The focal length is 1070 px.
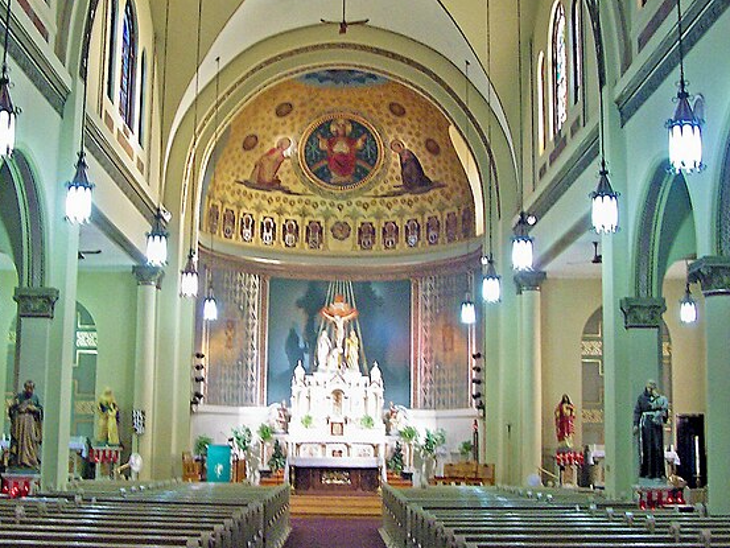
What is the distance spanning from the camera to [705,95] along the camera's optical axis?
13.6 m

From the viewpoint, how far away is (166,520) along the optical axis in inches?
373

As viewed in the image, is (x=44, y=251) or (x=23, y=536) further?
(x=44, y=251)

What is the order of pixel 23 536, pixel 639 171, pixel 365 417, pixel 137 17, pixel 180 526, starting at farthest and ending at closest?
pixel 365 417 → pixel 137 17 → pixel 639 171 → pixel 180 526 → pixel 23 536

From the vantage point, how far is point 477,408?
94.0ft

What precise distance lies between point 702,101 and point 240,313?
64.4ft

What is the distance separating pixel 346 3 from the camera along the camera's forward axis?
25.3 m

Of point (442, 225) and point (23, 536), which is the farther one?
point (442, 225)

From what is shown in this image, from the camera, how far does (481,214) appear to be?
3068 cm

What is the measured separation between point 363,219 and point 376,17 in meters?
8.26

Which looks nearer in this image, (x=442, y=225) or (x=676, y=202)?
(x=676, y=202)

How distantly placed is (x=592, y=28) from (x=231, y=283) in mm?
15740

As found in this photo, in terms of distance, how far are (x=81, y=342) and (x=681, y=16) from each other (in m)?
17.7

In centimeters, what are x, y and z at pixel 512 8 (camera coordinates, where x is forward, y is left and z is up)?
(2350, -322, 578)

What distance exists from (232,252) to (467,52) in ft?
32.1

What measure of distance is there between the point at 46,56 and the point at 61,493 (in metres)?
6.43

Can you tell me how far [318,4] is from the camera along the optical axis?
25279 millimetres

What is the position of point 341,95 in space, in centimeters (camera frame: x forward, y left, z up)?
(3174, 71, 527)

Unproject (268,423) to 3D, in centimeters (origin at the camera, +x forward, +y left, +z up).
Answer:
(3096, 278, -431)

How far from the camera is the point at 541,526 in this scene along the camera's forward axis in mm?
9597

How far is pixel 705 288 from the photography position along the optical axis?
13.8 m

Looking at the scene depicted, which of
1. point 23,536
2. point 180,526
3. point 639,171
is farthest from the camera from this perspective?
point 639,171

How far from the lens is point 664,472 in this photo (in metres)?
15.2
